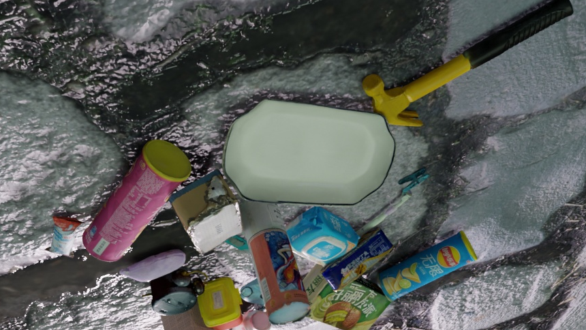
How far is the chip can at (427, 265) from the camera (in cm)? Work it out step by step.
Opposite edges: (381, 288), (470, 244)
True size parallel to the image plane ≈ 21.8 cm
Size in pixels = sqrt((470 - 381)^2 + (288 - 244)^2) = 99 px
Focal length ≈ 630 px
Depth = focal length * true size / size in pixels = 630 * 21.8 / 99 = 138.7 cm
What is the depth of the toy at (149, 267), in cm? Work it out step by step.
Opposite edges: (125, 276), (184, 252)
True size parallel to the image plane ≈ 11.2 cm
Size in pixels = sqrt((184 - 125)^2 + (276 - 252)^2) = 64 px
Depth = focal length * true size / size in pixels = 630 * 11.2 / 64 = 110.2 cm
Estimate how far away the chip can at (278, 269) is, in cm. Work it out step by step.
Opposite edges: (255, 201), (290, 322)
True size parallel to the image plane ≈ 20.3 cm
Size in pixels = sqrt((290 - 255)^2 + (322 - 201)^2) = 126 px
Depth = focal length * true size / size in pixels = 630 * 20.3 / 126 = 101.5 cm
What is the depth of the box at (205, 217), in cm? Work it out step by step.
Opposite edges: (192, 182), (225, 240)
True size parallel to the image plane ≈ 10.2 cm
Size in pixels = sqrt((225 - 192)^2 + (240 - 182)^2) = 67 px
Depth = focal length * true size / size in pixels = 630 * 10.2 / 67 = 95.9 cm
